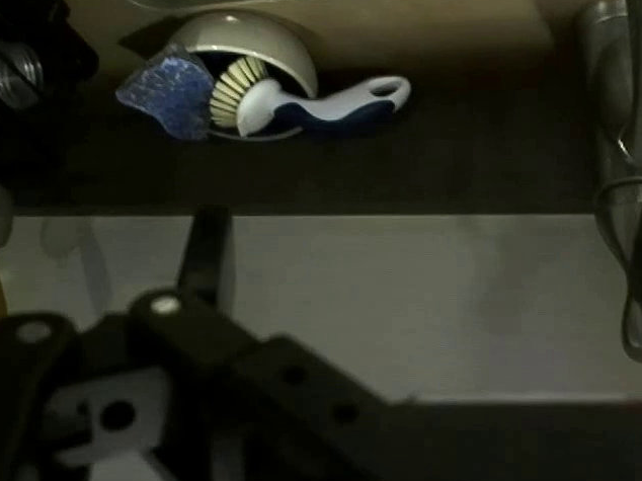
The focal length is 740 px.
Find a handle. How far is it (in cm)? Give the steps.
Position in the image: (346, 113)
Endpoints: (277, 119), (406, 99)
Span in pixels = √((406 − 277)² + (119 − 99)²) = 131 px
True span ≈ 10.2 cm
Depth = focal length × true span ÷ span in pixels = 740 × 10.2 ÷ 131 = 57.6 cm
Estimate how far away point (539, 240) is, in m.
0.566
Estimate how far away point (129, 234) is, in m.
0.674
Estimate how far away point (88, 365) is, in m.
0.111
